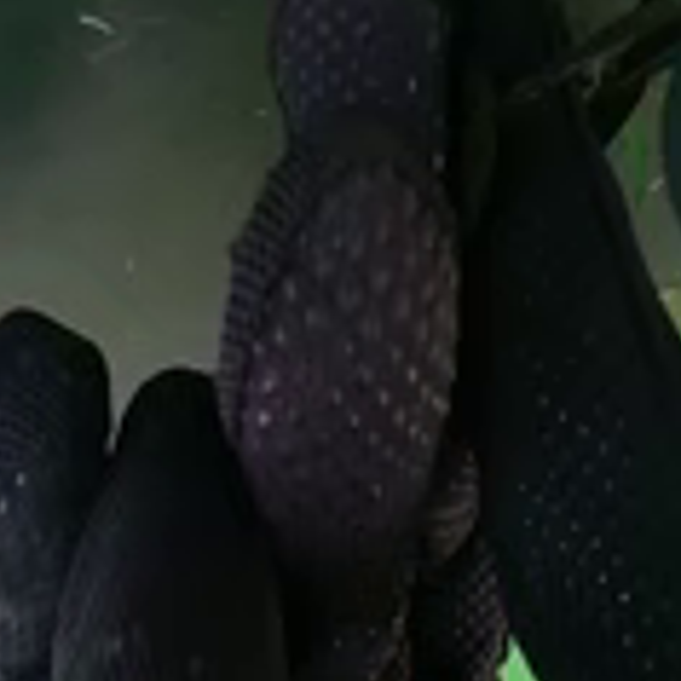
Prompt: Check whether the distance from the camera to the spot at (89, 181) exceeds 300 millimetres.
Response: No.

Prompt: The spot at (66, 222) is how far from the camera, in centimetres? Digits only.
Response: 11.5

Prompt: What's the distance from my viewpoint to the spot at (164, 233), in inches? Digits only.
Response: 5.1

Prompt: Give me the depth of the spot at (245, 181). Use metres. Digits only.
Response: 0.121

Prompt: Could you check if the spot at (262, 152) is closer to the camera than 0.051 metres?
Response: No.

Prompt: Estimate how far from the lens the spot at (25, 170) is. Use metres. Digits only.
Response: 0.099

